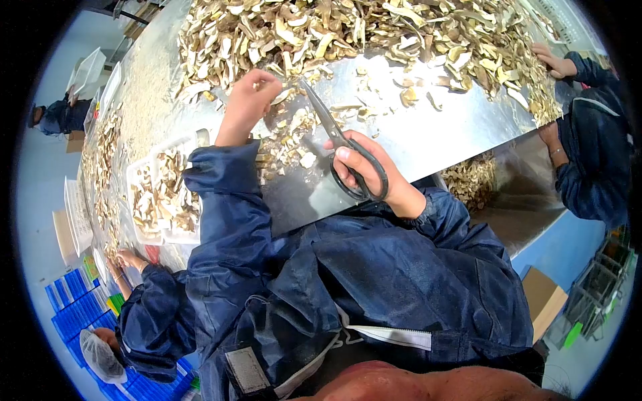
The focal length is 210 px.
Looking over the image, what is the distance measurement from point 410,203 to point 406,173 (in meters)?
0.07

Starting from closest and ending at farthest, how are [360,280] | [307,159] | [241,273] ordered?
[360,280]
[241,273]
[307,159]

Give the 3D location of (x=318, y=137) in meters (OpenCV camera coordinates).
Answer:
(-0.025, -0.114, 0.352)

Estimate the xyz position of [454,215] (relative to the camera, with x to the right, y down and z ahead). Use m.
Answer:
(0.216, 0.025, 0.319)

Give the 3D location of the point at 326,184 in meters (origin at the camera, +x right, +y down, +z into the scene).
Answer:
(-0.012, -0.030, 0.367)

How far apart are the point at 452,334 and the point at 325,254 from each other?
0.15 metres

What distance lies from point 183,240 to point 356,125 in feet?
1.67

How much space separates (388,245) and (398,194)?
0.338ft

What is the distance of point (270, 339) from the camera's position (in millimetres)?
167

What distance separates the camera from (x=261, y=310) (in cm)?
21.5

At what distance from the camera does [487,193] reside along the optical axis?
798 millimetres

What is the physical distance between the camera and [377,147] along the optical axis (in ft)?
0.93

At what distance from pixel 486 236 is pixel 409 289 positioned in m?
0.23

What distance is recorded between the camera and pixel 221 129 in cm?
25.0

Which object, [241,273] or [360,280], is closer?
[360,280]

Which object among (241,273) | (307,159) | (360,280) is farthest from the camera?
(307,159)

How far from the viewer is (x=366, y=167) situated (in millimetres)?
270

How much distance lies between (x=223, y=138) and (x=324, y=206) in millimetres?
210

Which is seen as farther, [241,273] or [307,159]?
[307,159]

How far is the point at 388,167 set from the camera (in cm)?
27.8

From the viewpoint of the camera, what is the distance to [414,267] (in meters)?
0.19

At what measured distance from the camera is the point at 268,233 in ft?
1.08
